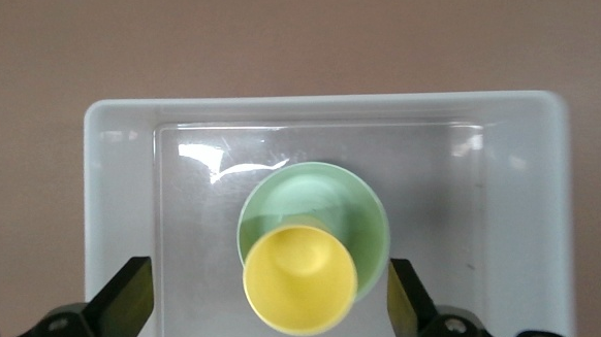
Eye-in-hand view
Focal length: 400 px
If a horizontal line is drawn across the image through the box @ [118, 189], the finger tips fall below it.
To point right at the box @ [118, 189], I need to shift 12.3 cm left and 0.7 cm up.
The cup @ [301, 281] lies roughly 17.9 cm from the fingertips.
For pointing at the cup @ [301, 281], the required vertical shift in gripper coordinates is down.
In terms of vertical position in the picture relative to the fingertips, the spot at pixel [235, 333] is further down.
